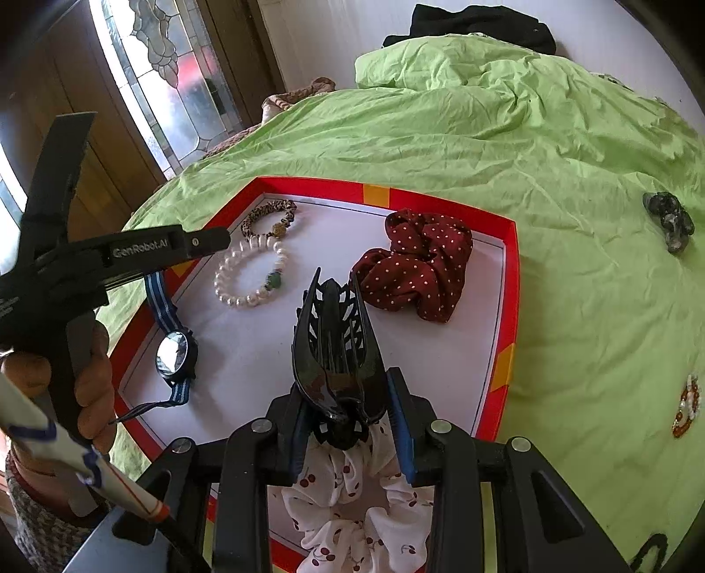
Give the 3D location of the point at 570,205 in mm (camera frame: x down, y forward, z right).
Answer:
(-113, 215, 254)

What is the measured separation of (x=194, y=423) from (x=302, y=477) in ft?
0.327

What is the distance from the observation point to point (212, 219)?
0.234 m

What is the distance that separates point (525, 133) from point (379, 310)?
0.405m

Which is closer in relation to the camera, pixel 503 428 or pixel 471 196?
pixel 503 428

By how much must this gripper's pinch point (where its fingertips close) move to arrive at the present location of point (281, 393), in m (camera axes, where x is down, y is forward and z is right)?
(0.018, 0.026, -0.042)

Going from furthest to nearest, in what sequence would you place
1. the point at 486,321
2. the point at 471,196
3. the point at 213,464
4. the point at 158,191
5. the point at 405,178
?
the point at 158,191 → the point at 405,178 → the point at 471,196 → the point at 486,321 → the point at 213,464

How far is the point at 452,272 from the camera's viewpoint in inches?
6.47

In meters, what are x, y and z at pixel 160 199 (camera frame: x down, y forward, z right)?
(-0.183, 0.364, -0.329)

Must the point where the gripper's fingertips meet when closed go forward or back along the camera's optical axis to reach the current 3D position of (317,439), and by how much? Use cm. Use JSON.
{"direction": "back", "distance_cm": 2.7}

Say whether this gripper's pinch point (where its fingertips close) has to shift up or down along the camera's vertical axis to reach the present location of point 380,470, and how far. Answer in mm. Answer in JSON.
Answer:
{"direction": "down", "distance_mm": 38}

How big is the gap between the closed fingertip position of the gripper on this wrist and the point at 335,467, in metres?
0.044

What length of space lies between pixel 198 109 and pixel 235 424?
39.76 inches

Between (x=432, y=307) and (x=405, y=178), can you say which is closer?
(x=432, y=307)

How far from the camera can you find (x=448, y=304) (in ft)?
0.529

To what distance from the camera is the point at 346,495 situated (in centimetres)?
9.5

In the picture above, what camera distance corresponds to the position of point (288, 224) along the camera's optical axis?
23.7cm

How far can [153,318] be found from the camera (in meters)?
0.197

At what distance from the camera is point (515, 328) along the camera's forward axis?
5.18 inches

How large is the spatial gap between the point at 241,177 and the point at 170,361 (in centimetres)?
26.3

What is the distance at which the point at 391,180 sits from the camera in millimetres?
273

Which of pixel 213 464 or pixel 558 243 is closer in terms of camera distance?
pixel 213 464

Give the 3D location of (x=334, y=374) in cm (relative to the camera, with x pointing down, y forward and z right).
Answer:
(2.8, 10.5, -0.5)

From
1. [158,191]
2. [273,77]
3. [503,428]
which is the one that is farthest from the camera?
[273,77]

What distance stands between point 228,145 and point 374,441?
64.2cm

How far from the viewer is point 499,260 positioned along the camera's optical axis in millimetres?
190

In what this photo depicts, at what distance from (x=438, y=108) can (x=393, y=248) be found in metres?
0.314
